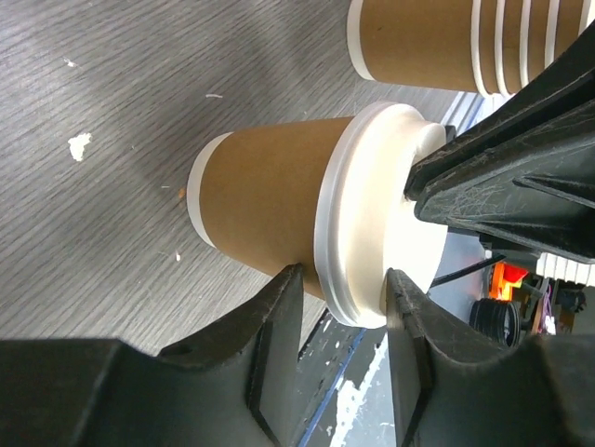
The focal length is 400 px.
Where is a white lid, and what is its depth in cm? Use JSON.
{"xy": [373, 239], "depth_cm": 13.0}
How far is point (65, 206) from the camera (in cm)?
14.0
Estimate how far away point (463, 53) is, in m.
0.228
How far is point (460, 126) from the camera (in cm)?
52.1
